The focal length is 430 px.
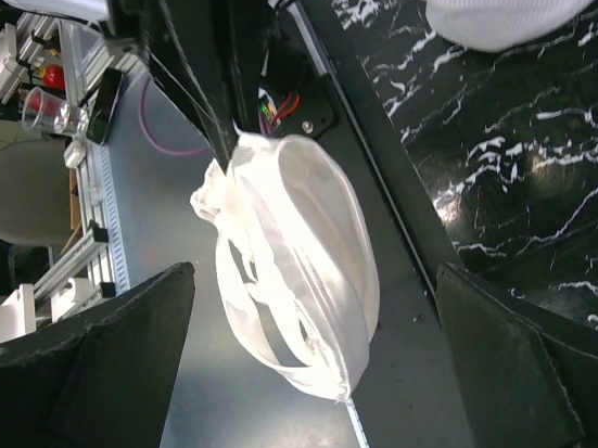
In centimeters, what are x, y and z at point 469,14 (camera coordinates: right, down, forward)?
(14.3, -17.6, 34.5)

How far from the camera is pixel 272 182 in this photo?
170 millimetres

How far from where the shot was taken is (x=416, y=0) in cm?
45.1

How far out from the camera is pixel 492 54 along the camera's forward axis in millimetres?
392

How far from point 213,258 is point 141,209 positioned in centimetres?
20.6

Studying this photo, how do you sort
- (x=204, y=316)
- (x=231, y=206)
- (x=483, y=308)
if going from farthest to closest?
(x=204, y=316) → (x=231, y=206) → (x=483, y=308)

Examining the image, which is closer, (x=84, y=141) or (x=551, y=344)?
(x=551, y=344)

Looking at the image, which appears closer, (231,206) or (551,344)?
(551,344)

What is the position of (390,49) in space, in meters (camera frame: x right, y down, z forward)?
(0.101, -0.194, 0.464)

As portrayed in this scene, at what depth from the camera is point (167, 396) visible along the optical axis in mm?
126

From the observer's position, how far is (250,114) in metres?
0.214

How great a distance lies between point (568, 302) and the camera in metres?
0.330

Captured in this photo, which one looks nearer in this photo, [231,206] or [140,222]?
[231,206]

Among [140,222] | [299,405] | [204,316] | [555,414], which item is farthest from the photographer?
[140,222]

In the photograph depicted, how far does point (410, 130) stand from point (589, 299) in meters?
0.224

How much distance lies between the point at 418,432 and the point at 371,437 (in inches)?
1.98

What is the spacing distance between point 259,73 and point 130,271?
0.591 m

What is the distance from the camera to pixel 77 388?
0.081 metres

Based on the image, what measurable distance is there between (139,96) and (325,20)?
40.7 centimetres

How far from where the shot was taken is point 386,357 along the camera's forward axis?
0.415 meters

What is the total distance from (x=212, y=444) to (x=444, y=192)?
427 mm

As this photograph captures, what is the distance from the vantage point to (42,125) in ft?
2.867

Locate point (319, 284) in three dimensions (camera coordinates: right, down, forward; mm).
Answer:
(8, 24, 170)
